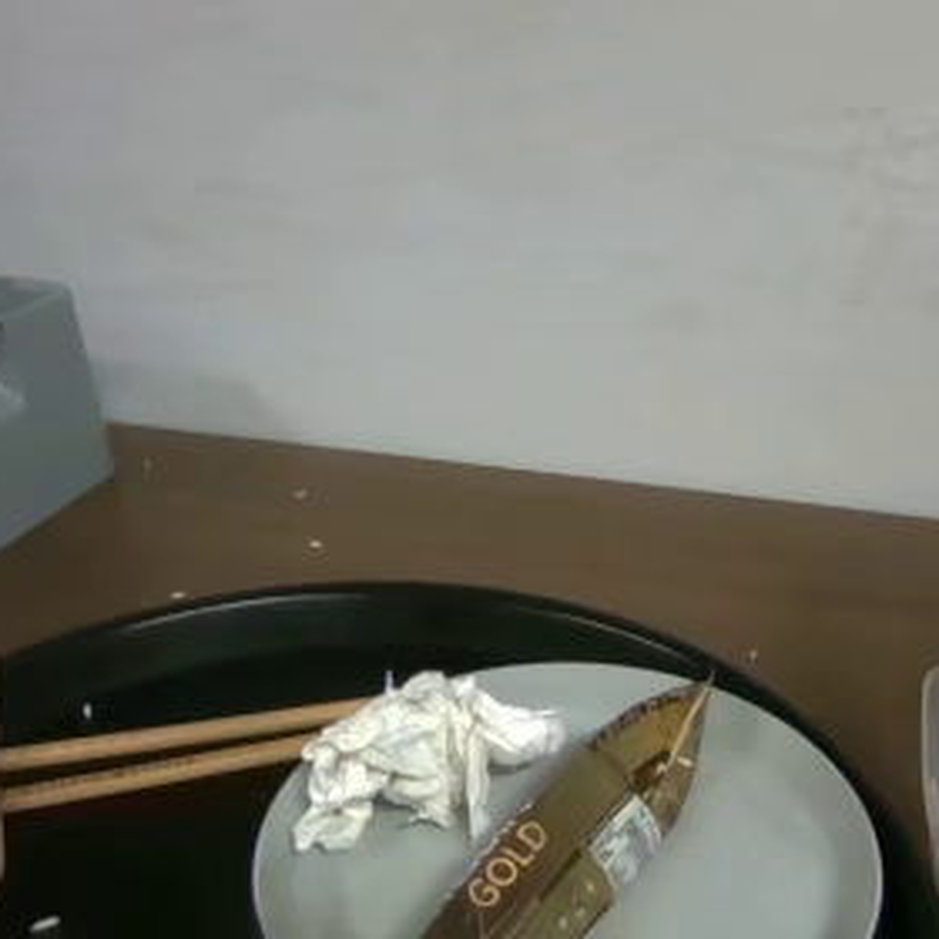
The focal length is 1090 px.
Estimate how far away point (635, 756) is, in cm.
35.9
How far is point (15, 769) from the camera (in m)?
0.37
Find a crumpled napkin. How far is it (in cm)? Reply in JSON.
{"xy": [427, 756], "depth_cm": 38.0}
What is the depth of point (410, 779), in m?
0.37
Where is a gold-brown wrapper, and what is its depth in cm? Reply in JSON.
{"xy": [571, 853], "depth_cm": 32.8}
